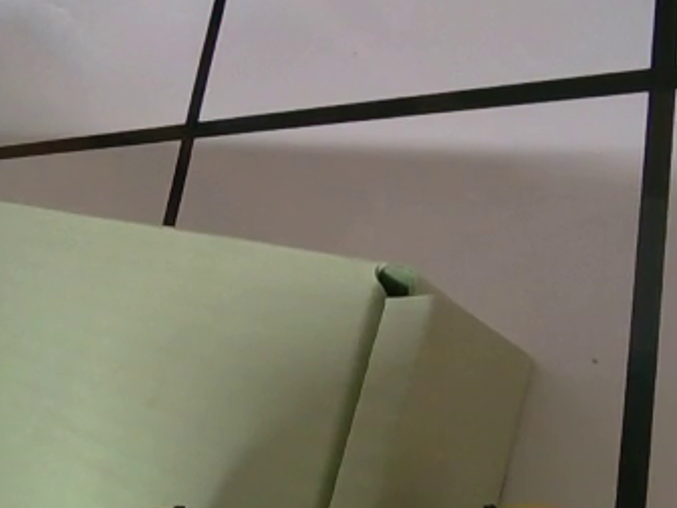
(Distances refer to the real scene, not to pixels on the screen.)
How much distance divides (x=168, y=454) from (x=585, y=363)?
61 mm

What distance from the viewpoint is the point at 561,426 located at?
0.380 feet

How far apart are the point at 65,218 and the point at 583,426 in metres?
0.085

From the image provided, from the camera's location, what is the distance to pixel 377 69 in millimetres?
154

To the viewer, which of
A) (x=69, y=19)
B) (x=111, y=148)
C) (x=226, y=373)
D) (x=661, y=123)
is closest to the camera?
(x=226, y=373)

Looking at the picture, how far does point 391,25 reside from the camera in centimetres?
15.6

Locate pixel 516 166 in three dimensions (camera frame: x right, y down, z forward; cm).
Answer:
(2.9, -1.4, 13.2)

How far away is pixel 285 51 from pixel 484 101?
0.165 feet

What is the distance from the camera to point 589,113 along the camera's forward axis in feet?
0.420

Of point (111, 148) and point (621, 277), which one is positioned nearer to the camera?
point (621, 277)

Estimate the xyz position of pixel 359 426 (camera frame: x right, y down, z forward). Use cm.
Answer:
(0.2, 1.9, 8.9)

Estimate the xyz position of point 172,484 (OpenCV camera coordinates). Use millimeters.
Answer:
(-21, 29, 100)

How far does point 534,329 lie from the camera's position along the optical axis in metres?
0.122

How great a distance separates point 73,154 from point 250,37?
0.187 ft

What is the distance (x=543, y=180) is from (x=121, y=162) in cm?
10.4

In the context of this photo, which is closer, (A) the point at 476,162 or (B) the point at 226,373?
(B) the point at 226,373

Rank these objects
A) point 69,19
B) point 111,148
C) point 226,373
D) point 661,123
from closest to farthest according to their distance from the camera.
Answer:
point 226,373 → point 661,123 → point 111,148 → point 69,19

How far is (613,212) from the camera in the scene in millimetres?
121

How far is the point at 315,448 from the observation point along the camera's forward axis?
0.090 metres

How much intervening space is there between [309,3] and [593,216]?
0.081 metres

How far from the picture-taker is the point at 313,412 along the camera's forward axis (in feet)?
0.301

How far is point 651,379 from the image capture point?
111mm

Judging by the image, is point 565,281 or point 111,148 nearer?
point 565,281
